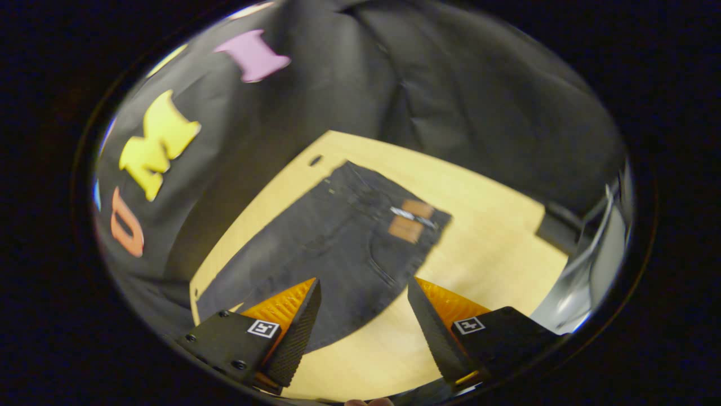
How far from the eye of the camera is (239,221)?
58.7 cm

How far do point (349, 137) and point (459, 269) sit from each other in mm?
523

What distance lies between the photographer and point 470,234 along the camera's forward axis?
0.213m

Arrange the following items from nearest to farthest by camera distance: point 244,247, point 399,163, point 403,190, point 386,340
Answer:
1. point 386,340
2. point 403,190
3. point 399,163
4. point 244,247

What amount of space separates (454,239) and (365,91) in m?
0.692

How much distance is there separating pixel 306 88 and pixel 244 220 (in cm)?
59.0

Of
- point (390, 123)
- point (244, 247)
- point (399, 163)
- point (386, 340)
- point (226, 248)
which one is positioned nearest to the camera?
point (386, 340)

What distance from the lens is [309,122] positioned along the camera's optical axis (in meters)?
0.589

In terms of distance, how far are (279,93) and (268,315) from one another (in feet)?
2.170

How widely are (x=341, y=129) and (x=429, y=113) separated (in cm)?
43.0

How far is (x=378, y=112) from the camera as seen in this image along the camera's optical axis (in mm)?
659

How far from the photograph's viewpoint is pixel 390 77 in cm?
57.0

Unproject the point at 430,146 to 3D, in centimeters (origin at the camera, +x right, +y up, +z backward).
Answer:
(36.7, 36.8, -85.5)

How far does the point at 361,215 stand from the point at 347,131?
0.520m

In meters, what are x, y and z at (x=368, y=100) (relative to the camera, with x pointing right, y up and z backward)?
(0.030, 0.497, -0.614)

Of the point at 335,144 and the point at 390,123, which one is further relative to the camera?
the point at 390,123

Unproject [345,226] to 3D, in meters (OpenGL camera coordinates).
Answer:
(-0.029, -0.039, -0.325)

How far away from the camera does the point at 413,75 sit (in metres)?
0.539

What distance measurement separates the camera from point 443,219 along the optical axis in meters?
0.245

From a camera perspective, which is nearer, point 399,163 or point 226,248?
point 399,163

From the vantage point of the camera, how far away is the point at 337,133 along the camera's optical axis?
0.619 meters

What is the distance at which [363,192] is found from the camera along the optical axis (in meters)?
0.354

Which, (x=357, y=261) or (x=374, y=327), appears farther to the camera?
(x=357, y=261)
